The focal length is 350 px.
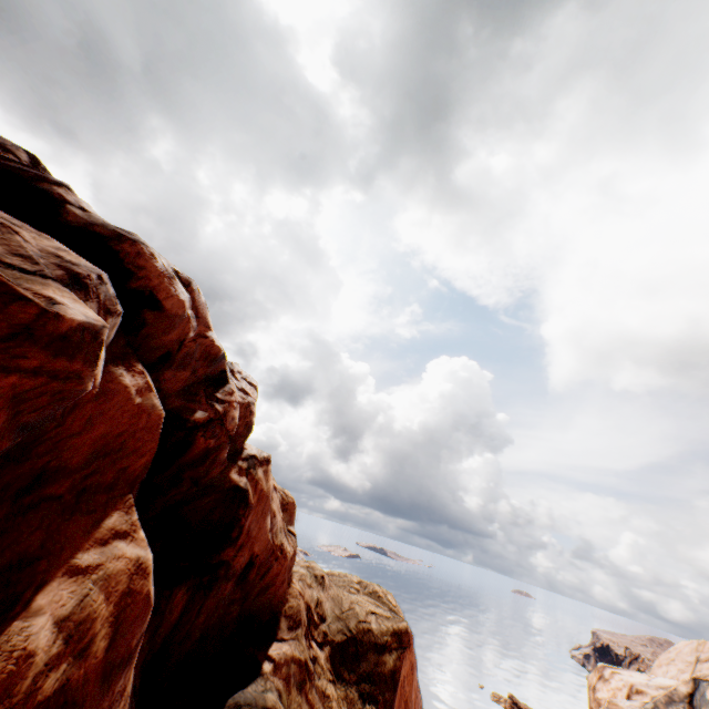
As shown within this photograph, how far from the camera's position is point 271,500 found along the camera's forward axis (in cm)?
1540

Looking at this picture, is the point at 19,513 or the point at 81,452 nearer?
the point at 19,513

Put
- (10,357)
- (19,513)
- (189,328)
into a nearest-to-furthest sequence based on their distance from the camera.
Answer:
(10,357)
(19,513)
(189,328)

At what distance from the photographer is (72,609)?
16.2ft

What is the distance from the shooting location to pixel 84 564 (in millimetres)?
5461

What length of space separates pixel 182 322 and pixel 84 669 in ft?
21.0

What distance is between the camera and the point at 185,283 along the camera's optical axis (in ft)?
29.6

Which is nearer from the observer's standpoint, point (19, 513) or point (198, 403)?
point (19, 513)

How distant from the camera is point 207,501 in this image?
10617mm

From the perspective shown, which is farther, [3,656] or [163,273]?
[163,273]

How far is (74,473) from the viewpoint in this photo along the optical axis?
19.1 feet

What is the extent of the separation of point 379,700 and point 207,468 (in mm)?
12363

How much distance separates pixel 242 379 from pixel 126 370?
832 centimetres

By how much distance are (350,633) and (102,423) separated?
642 inches

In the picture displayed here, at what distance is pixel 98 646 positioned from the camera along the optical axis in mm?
5145

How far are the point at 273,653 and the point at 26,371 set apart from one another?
42.7 ft

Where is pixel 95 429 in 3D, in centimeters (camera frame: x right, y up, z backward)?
(-432, -125, -593)

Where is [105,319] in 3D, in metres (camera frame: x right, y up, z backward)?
(-3.93, 0.55, -5.60)

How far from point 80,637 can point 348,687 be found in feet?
46.0

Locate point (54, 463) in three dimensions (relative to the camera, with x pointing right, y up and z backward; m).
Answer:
(-4.62, -1.68, -5.46)

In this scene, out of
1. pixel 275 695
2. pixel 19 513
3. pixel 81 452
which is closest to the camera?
pixel 19 513

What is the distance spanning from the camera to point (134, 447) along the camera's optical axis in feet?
22.8

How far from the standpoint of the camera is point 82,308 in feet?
14.3
